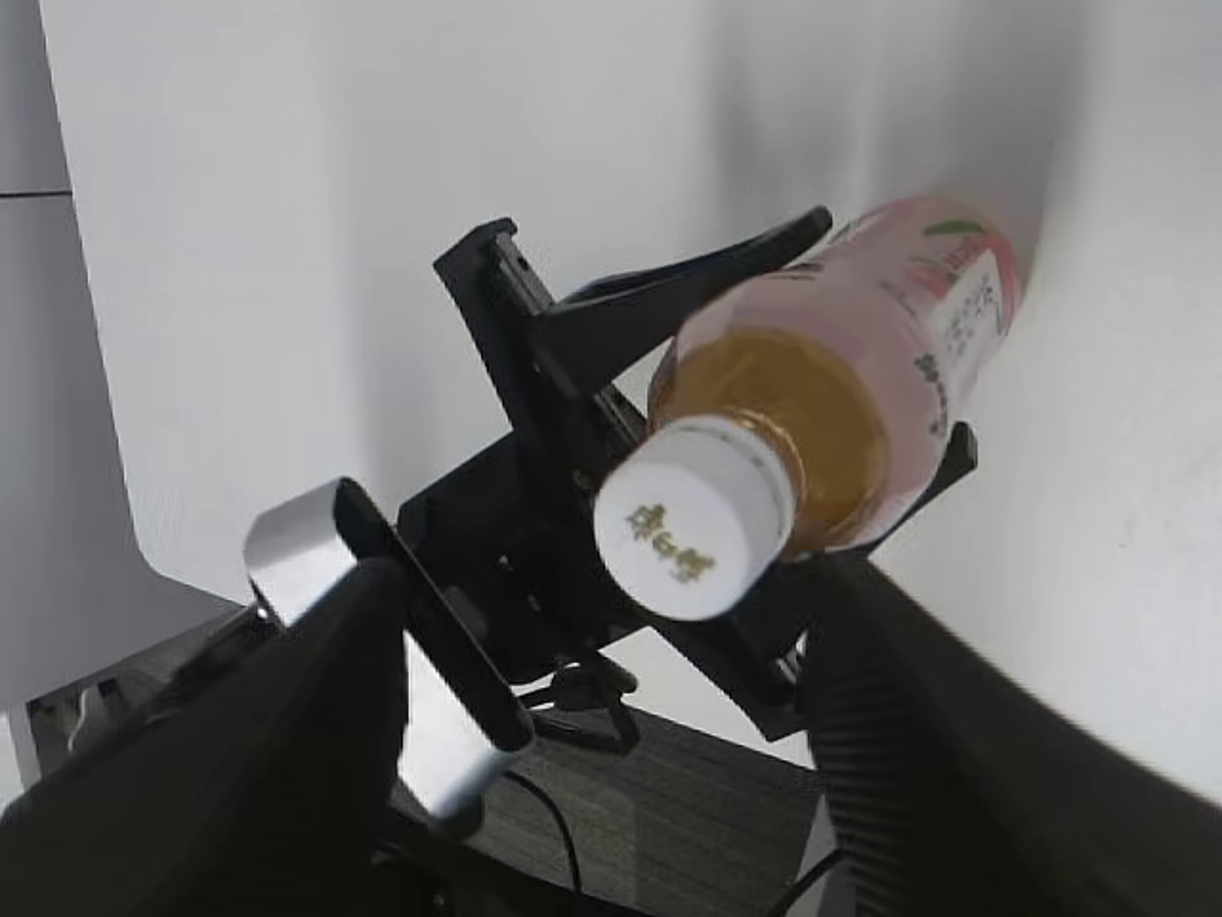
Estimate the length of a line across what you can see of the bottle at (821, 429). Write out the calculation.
True size ≈ 5.2 cm
Edges: (741, 285), (881, 537)
Apparent size = √((881 - 741)² + (537 - 285)²) = 288 px
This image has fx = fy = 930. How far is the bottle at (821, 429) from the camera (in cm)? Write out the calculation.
Distance = focal length · true size / apparent size = 930 · 5.2 / 288 = 16.8 cm
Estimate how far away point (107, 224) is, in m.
0.636
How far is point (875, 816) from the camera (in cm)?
9.5
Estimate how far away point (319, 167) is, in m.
0.500
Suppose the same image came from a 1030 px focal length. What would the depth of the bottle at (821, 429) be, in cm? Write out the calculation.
Distance = focal length · true size / apparent size = 1030 · 5.2 / 288 = 18.6 cm
